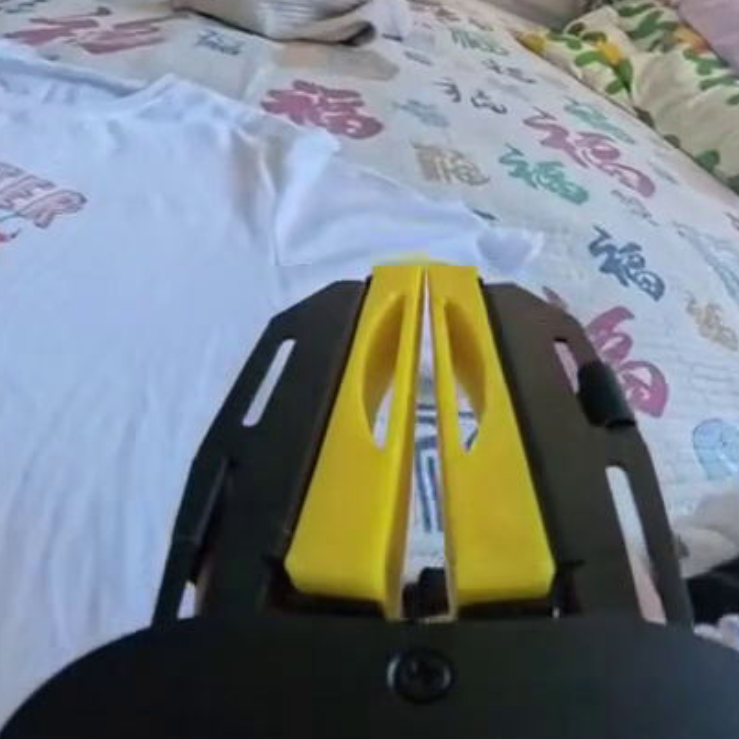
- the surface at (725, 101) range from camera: 95.4 centimeters.
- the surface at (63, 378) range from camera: 25.7 centimeters.
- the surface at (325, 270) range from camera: 37.0 centimeters.
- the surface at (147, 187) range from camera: 37.2 centimeters.
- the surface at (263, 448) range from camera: 8.0 centimeters.
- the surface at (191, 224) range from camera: 35.9 centimeters.
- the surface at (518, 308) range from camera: 9.8 centimeters.
